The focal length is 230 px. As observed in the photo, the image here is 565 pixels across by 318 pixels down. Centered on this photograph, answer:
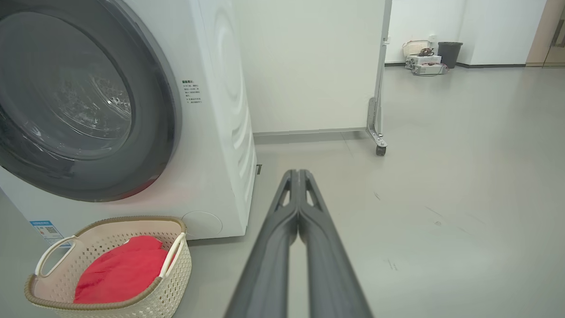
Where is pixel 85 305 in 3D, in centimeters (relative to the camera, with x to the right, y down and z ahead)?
(-33.5, 25.0, 38.5)

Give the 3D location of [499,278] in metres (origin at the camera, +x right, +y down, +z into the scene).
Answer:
(0.505, 0.279, 0.508)

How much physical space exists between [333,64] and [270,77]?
0.28m

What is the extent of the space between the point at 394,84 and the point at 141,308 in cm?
238.4

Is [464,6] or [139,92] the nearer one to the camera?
[139,92]

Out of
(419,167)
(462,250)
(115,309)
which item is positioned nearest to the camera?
(115,309)

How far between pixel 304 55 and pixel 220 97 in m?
0.60

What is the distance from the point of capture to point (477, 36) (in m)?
2.41

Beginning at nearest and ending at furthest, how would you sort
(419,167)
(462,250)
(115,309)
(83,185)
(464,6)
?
1. (115,309)
2. (83,185)
3. (462,250)
4. (419,167)
5. (464,6)

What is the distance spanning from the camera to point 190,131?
1.547 ft

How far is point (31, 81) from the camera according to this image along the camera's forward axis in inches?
18.48

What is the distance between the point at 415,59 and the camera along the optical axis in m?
2.57

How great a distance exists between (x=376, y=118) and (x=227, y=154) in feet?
2.78

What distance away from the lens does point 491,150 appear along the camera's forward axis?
1.01 m

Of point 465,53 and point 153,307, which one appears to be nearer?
point 153,307

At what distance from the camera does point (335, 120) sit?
1.12 meters

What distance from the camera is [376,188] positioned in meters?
0.83

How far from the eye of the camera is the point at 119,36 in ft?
1.17

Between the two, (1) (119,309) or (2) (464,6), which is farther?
(2) (464,6)

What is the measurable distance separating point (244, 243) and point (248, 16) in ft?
2.67

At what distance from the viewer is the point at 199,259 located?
61.2 centimetres

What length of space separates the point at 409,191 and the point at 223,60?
0.74 meters

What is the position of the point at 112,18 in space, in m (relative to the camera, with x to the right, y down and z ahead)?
(-0.259, -0.213, 0.340)
